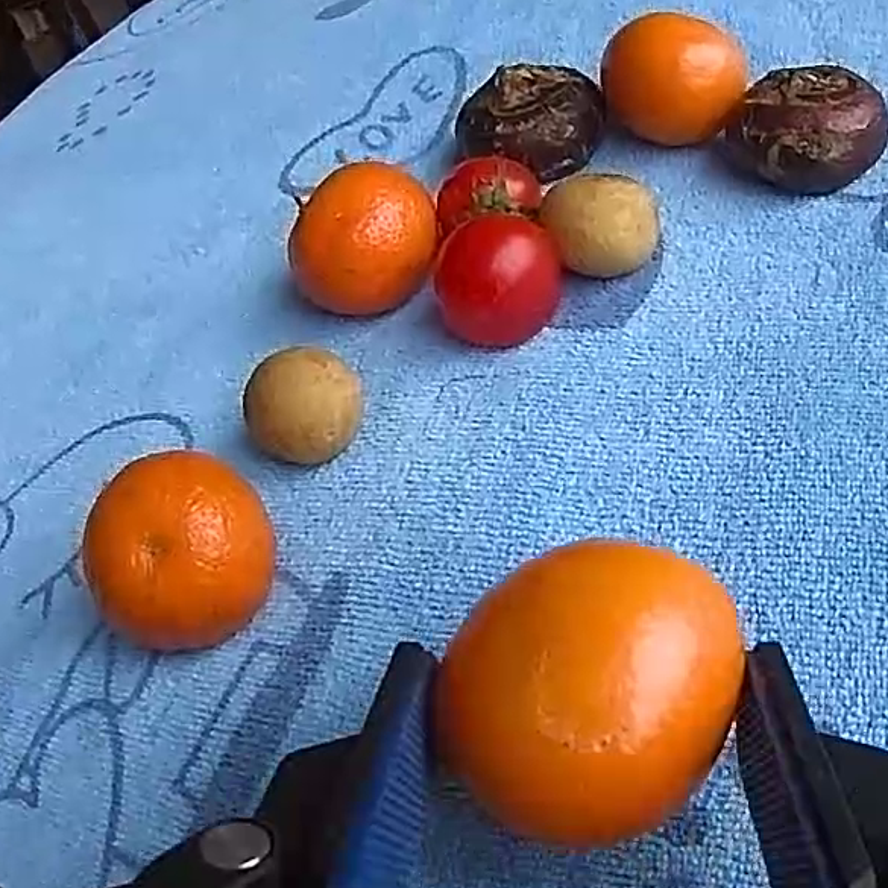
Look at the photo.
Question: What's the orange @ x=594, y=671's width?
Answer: 3.4 centimeters.

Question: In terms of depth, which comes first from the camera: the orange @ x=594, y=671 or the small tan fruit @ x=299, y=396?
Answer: The orange.

